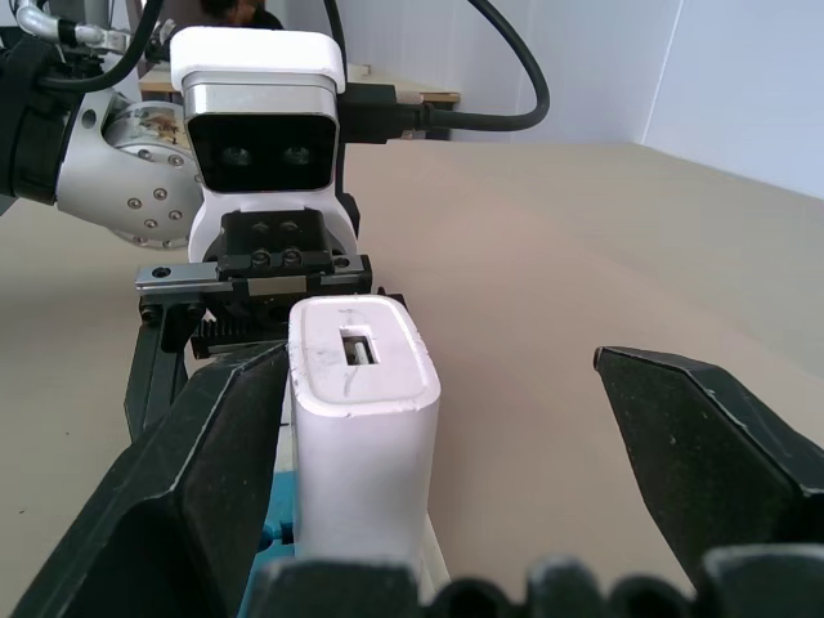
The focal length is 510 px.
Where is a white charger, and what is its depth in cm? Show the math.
Position in the image: (362, 370)
Edge pixels: (295, 436), (434, 431)
Apparent size = √((434 − 295)² + (436 − 431)²) = 139 px
True size ≈ 2.2 cm
Distance from the camera = focal length × true size / apparent size = 510 × 2.2 / 139 = 8.1 cm
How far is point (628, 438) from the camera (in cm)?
9.1
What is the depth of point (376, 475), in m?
0.077
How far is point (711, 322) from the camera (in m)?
0.310
